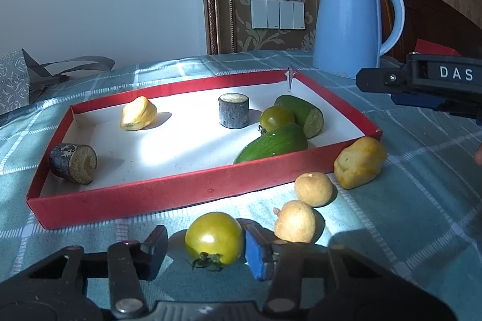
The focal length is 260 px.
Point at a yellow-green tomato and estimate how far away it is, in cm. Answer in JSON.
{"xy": [214, 238], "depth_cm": 13.9}
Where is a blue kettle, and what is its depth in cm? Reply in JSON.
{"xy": [352, 21], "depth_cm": 39.3}
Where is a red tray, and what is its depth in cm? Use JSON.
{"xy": [179, 187], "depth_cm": 17.9}
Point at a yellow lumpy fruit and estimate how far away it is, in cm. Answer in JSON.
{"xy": [359, 162], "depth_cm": 17.9}
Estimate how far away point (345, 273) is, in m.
0.069
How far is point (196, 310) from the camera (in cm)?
5.9
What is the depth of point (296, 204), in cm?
15.7
